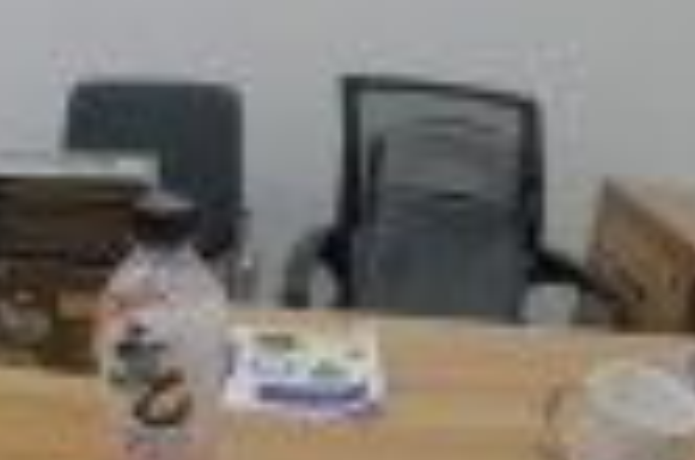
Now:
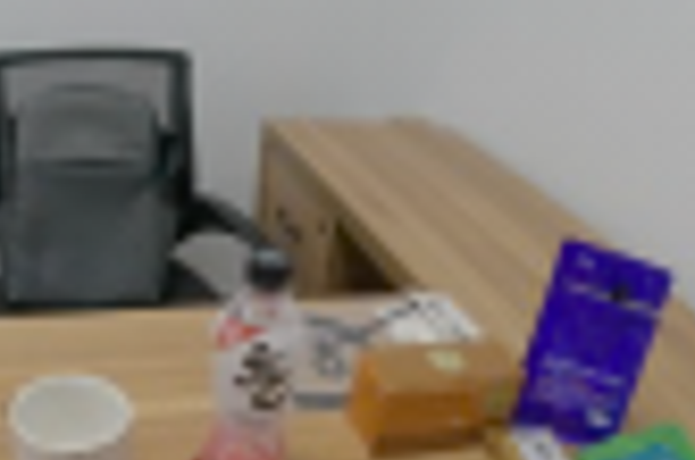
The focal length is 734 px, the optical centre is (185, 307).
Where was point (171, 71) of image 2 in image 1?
[523, 117]
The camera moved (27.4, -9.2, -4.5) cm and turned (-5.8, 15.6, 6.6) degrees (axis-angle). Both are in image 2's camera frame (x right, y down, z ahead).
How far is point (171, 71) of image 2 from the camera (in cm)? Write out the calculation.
Same point in image 1: (523, 117)
Lens distortion: too large to triangulate
Estimated depth ≈ 145.6 cm
